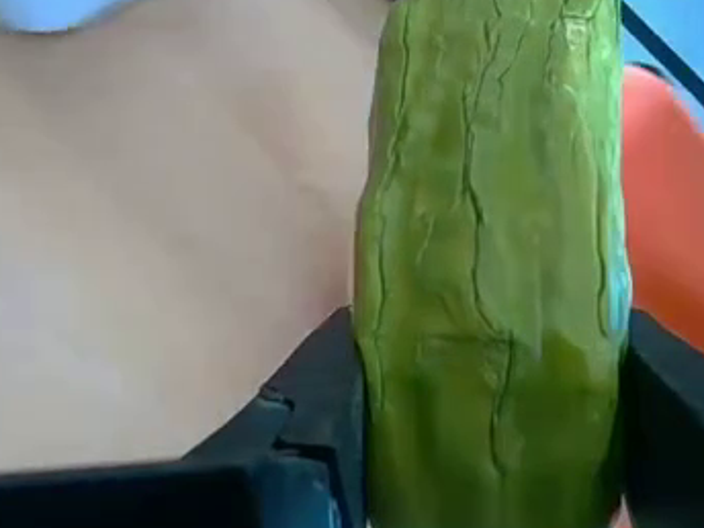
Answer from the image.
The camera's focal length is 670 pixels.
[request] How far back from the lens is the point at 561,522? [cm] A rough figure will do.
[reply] 8 cm
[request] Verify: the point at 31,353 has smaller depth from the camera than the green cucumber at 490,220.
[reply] no
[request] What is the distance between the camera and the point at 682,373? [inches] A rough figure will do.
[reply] 3 in
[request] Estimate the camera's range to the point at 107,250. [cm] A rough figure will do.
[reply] 23 cm
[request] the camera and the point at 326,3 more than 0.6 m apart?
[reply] no
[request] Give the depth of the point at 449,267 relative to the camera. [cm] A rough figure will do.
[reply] 8 cm
